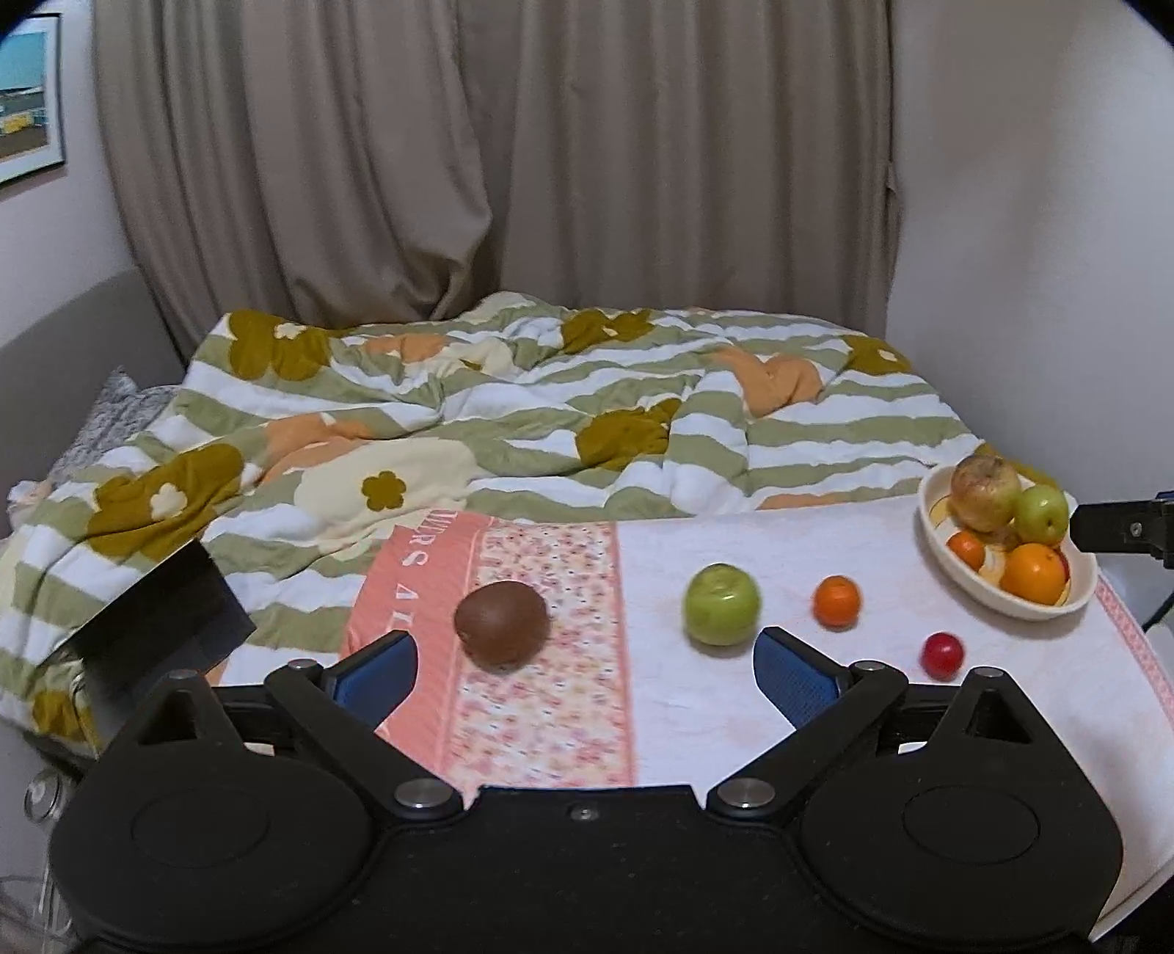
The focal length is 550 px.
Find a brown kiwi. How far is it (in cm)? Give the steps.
Location: (501, 624)
Opposite edges: (460, 641), (548, 612)
Span in the image = √((548 − 460)² + (641 − 612)²) = 93 px
Physical span ≈ 6.0 cm
Distance from the camera = focal length × physical span / span in the image = 550 × 6.0 / 93 = 35.5 cm
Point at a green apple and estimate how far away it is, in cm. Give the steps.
Location: (720, 602)
Opposite edges: (722, 563), (722, 648)
Span in the image = 648 − 563 = 85 px
Physical span ≈ 5.5 cm
Distance from the camera = focal length × physical span / span in the image = 550 × 5.5 / 85 = 35.6 cm
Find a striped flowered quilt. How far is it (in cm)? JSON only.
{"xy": [514, 411], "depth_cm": 92.5}
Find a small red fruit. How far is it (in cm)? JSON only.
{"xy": [941, 653], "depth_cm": 30.3}
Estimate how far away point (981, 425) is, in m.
0.995
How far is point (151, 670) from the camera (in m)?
0.546
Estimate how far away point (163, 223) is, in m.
1.023
